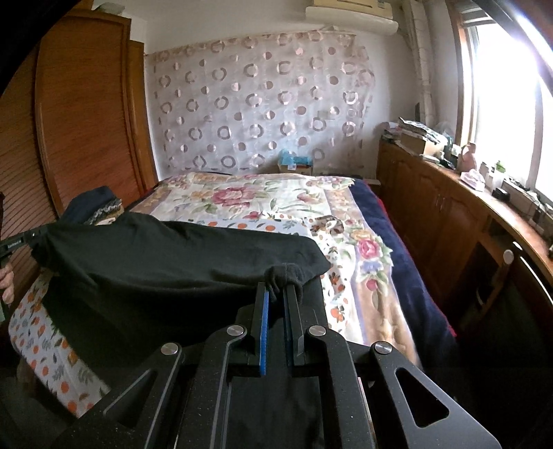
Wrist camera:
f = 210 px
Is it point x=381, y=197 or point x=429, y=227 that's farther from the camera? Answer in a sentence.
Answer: I'd go with point x=381, y=197.
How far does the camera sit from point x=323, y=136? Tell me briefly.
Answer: About 1.832 m from the camera.
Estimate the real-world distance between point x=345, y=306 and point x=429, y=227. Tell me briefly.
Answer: Around 1.047 m.
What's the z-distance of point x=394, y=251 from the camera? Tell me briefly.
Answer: Somewhere near 0.740 m.
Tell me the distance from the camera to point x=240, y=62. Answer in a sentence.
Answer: The camera is 1.444 m from point x=240, y=62.
